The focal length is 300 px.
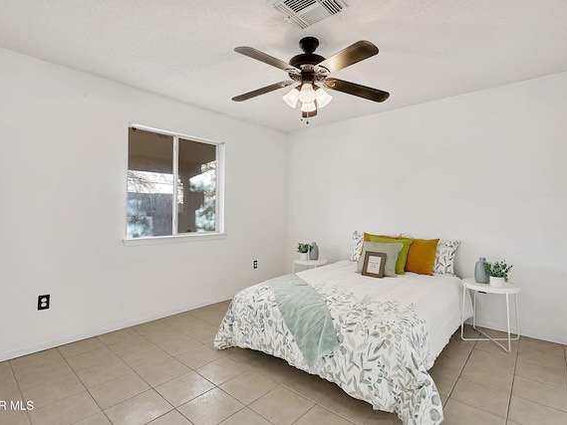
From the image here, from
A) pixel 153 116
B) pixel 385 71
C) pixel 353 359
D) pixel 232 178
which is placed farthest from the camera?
pixel 232 178

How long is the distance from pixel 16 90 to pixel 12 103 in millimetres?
115

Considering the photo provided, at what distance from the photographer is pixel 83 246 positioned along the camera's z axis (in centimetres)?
283

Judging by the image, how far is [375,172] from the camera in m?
3.92

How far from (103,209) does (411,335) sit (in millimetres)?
2862

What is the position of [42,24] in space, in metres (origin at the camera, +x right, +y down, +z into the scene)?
(-1.65, -1.29, 2.09)

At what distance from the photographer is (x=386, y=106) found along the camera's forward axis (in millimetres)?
3638

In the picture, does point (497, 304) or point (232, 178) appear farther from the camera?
point (232, 178)

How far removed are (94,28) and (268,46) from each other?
4.01 feet

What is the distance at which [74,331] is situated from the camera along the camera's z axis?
2771 millimetres

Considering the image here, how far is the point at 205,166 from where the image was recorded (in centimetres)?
399

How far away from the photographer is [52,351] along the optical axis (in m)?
2.57

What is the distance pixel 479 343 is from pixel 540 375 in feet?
1.82

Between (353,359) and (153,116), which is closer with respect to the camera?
(353,359)

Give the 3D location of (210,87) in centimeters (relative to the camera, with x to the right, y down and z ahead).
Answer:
(-74, -127, 309)

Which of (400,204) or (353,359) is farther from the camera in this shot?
(400,204)

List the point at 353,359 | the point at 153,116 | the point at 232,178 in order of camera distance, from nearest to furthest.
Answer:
the point at 353,359 < the point at 153,116 < the point at 232,178

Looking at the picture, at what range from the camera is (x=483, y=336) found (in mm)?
2909

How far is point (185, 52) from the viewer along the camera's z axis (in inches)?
95.4

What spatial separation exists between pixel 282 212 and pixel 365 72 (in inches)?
102

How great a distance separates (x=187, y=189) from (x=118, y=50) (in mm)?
1714

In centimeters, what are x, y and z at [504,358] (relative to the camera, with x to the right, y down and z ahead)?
(180, 119, 248)

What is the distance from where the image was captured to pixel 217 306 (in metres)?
3.80
